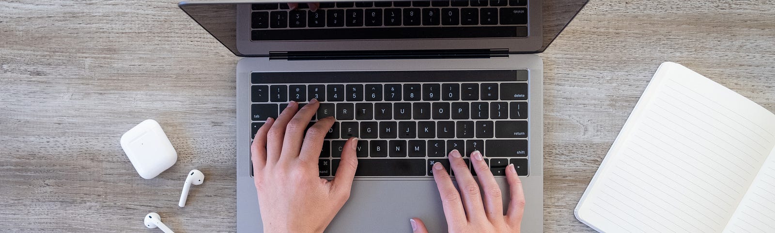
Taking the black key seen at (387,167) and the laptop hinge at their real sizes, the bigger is the laptop hinge.
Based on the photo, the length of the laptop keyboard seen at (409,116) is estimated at 11 inches.
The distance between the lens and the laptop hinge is 19 inches.
